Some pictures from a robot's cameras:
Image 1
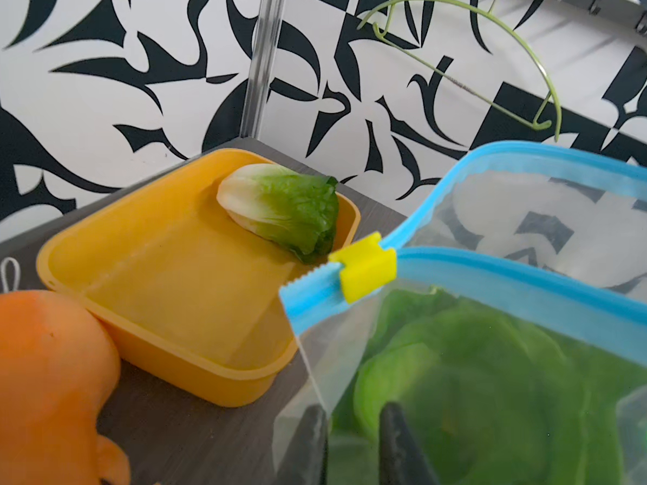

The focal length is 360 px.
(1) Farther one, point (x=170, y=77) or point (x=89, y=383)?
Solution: point (x=170, y=77)
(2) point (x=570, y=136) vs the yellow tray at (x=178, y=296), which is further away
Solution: point (x=570, y=136)
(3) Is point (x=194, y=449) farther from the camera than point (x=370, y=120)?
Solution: No.
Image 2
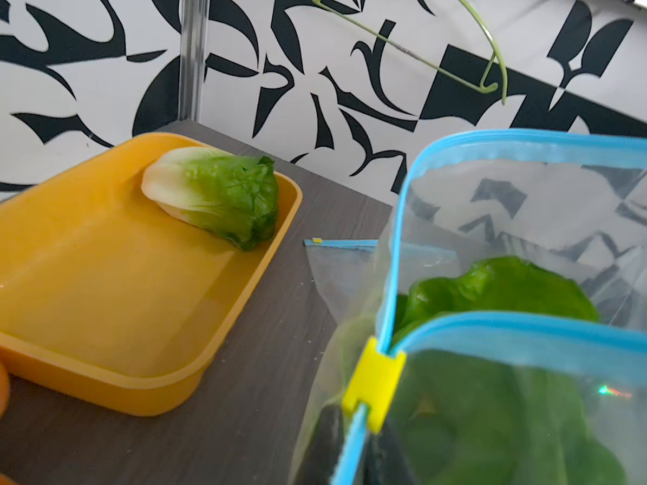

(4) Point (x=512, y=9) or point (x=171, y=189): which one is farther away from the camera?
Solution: point (x=512, y=9)
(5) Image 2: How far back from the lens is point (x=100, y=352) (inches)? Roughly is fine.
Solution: 14
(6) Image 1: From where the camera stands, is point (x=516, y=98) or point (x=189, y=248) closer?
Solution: point (x=189, y=248)
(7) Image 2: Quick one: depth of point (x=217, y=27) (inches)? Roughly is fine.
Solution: 28
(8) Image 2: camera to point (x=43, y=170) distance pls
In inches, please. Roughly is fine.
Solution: 20
